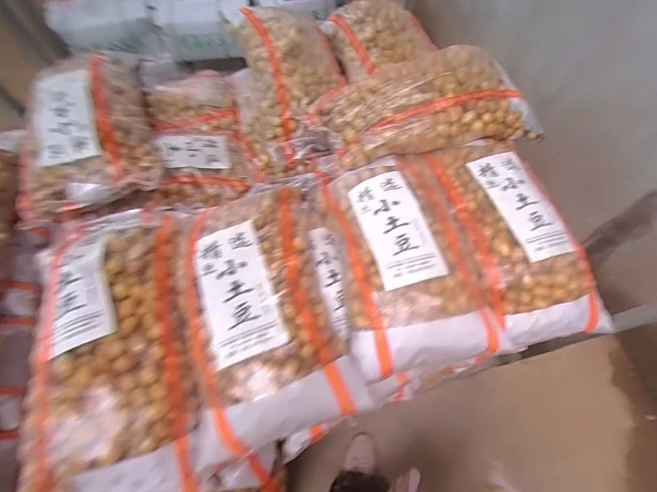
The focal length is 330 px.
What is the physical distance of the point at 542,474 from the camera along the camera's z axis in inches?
47.49

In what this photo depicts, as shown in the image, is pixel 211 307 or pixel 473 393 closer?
pixel 211 307

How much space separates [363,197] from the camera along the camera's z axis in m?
0.80

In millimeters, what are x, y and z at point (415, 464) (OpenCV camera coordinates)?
(296, 745, 1139)

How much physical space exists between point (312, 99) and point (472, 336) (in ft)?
2.56

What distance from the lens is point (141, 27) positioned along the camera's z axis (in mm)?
1348

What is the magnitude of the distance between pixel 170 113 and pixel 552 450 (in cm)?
180.7

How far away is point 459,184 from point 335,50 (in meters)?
0.70

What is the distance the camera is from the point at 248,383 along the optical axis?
58.1 cm

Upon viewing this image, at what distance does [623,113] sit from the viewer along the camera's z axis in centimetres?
110.6

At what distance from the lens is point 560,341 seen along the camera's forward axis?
1027 millimetres

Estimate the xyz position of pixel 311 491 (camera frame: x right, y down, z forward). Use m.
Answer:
(-0.053, 0.775, 1.054)

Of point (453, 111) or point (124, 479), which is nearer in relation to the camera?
point (124, 479)

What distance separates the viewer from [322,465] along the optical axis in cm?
108.3

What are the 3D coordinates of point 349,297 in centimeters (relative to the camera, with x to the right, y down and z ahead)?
(4.5, 11.0, 71.6)

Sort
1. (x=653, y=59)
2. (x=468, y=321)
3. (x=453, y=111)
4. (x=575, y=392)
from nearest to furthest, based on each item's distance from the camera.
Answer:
(x=468, y=321), (x=453, y=111), (x=653, y=59), (x=575, y=392)

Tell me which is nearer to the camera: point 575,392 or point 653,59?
point 653,59

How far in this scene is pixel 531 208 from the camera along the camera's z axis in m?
0.78

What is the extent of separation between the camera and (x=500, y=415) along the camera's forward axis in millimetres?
1253

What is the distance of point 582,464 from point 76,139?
192.7 centimetres

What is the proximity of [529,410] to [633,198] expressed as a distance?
2.768ft

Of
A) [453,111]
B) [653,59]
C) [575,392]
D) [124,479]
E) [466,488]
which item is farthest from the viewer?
[575,392]

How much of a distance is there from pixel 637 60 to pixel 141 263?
4.987 feet
